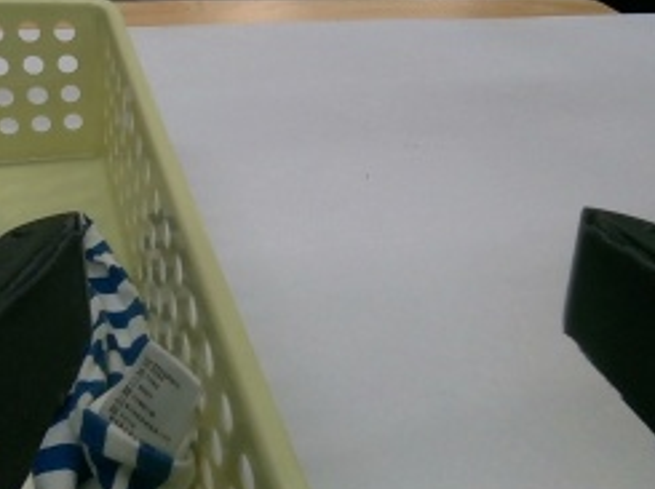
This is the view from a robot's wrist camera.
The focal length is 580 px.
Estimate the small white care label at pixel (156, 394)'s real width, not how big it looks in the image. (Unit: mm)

About 24 mm across.

